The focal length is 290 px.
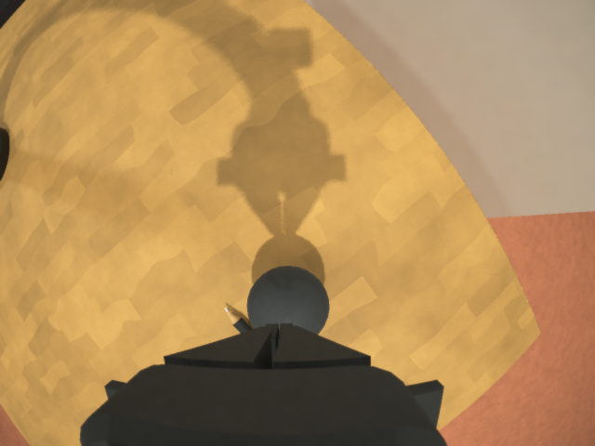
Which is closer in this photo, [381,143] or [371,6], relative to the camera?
[381,143]

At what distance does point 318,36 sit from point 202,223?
21.3cm

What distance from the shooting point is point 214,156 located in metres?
0.244

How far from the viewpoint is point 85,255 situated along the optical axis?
241 millimetres

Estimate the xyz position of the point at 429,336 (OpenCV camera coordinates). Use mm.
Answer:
(125, 109, 242)

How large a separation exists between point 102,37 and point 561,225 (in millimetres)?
1938

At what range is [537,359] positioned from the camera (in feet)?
3.679

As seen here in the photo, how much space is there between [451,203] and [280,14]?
257 millimetres

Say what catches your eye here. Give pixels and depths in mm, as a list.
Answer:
- ball (288, 299): 183 mm

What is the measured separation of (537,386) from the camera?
44.01 inches

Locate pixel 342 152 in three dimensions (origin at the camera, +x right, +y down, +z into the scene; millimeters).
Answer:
(39, -61, 245)

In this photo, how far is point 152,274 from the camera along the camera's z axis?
24.1 cm

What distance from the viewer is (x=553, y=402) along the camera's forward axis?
1115 millimetres

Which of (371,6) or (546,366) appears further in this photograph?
(546,366)

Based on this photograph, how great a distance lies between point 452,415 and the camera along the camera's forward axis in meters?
0.240

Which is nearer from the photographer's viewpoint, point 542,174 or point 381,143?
point 381,143

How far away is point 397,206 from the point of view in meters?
0.244

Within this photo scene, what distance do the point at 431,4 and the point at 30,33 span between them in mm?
677
